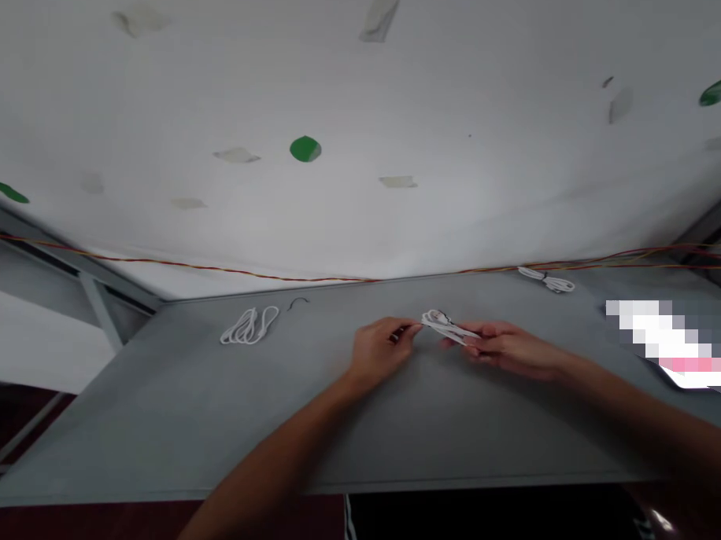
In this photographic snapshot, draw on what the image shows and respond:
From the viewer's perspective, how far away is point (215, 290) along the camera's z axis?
1.986 feet

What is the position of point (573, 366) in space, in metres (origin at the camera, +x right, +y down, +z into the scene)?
(0.230, 0.139, 0.248)

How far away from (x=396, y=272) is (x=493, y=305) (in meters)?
0.210

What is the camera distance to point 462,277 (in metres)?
0.513

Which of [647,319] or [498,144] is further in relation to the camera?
[647,319]

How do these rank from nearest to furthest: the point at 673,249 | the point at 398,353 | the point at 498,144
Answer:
the point at 398,353, the point at 498,144, the point at 673,249

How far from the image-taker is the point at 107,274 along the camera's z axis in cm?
57.3

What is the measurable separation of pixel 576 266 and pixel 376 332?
436 mm

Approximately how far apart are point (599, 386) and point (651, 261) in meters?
0.430

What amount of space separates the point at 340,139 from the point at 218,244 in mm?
350

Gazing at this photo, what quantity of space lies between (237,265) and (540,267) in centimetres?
62.2

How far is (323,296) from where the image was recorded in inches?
21.77

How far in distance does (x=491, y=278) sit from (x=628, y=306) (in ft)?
0.984

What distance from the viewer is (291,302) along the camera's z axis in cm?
55.8

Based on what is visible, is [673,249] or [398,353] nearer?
[398,353]

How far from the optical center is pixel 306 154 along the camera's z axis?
332 mm

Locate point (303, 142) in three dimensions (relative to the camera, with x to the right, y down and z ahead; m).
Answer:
(-0.069, -0.212, 0.323)

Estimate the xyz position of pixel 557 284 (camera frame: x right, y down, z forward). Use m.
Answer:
(0.369, 0.037, 0.431)

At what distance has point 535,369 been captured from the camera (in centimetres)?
26.6

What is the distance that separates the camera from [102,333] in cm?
60.5

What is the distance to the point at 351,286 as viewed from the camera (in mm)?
567

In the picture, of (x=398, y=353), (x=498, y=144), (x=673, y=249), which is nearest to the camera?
(x=398, y=353)
